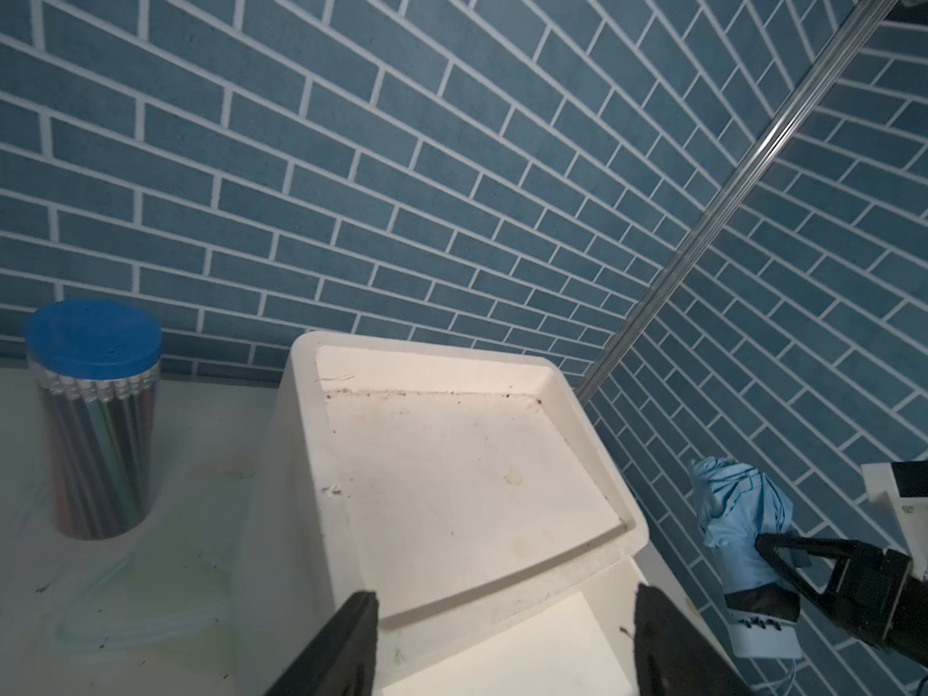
How big is the sideways gap from the hand to the blue lid at (93, 339), and which way?
a: right by 28.1 centimetres
b: left by 28.1 centimetres
b: left by 28.1 centimetres
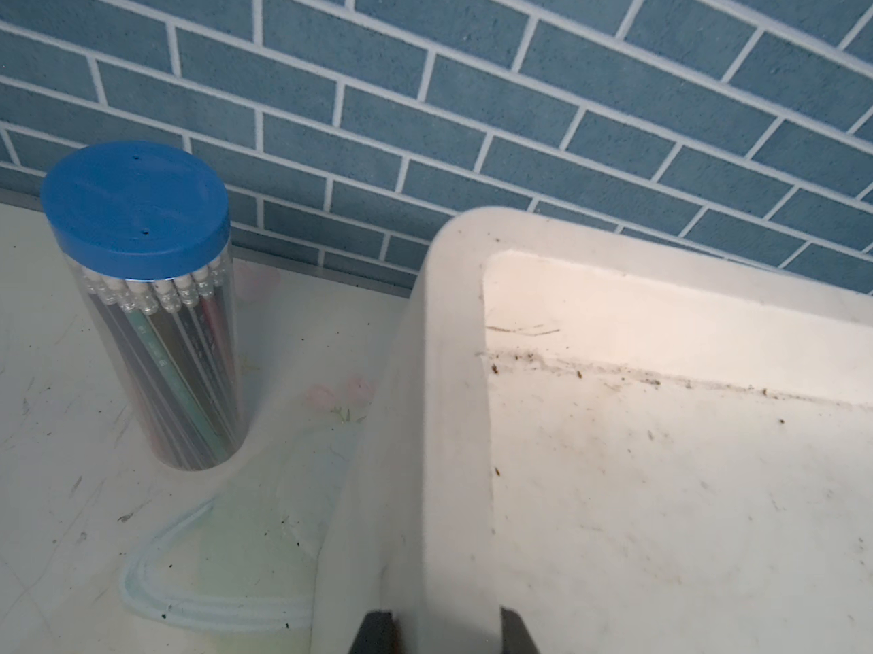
How big is the sideways gap from the hand to the blue-lidded pencil tube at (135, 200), and which way?
a: right by 12.7 centimetres
b: left by 12.7 centimetres
b: left by 12.7 centimetres
